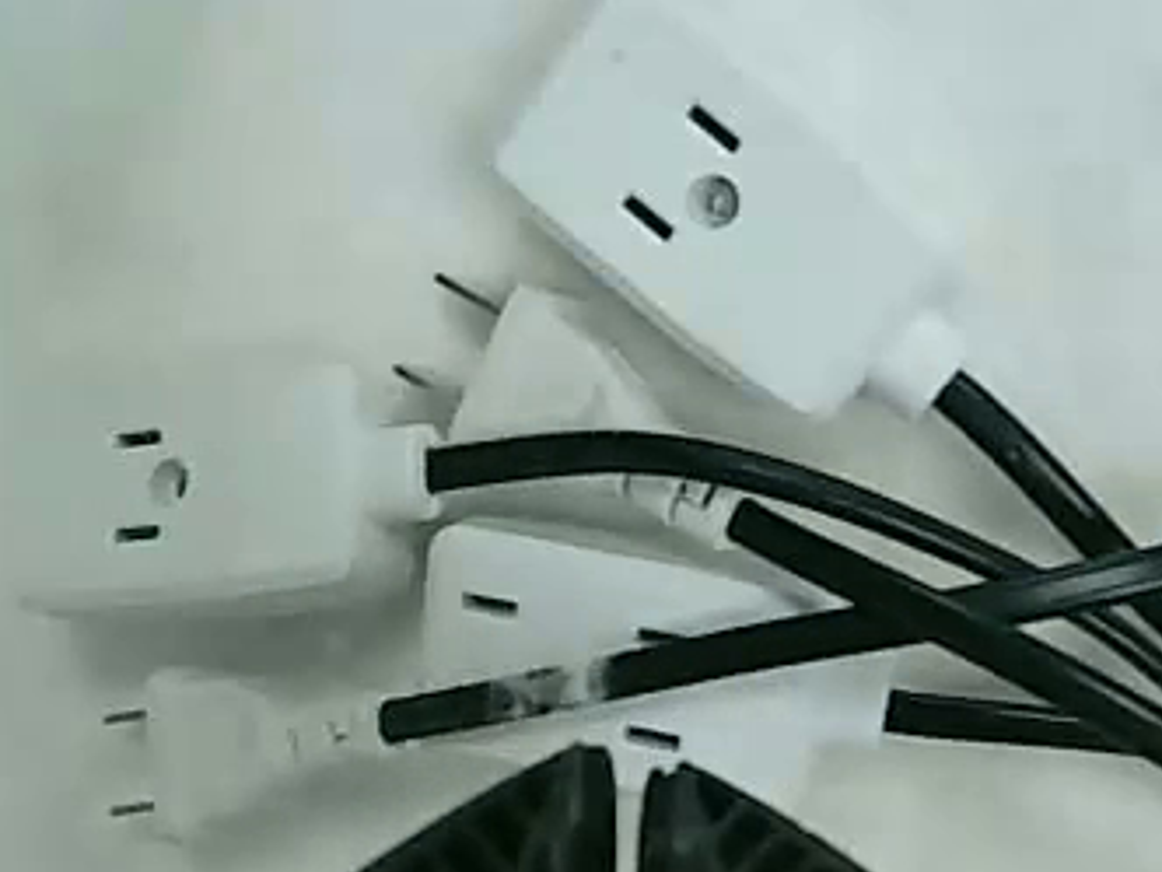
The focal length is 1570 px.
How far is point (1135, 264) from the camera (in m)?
0.178
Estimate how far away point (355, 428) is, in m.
0.185
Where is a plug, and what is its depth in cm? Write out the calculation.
Position in the image: (673, 173)
Edge pixels: (549, 71), (934, 392)
Apparent size = √((934 - 549)² + (392 - 71)²) = 501 px
Actual size ≈ 5.4 cm
Distance = focal length × actual size / apparent size = 1570 × 5.4 / 501 = 16.9 cm
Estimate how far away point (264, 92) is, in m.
0.199
